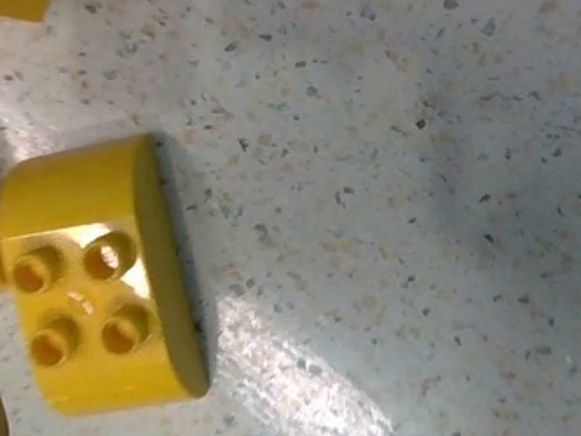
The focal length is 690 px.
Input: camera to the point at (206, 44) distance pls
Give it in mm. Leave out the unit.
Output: 154
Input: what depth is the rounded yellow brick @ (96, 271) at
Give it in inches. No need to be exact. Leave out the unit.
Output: 6
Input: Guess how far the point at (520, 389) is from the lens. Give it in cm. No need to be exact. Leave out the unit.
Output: 16
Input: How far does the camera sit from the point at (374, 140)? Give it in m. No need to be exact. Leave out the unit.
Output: 0.15
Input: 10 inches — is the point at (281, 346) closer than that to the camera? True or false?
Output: True
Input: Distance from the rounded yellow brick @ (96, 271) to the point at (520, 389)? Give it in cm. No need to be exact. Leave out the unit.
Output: 10
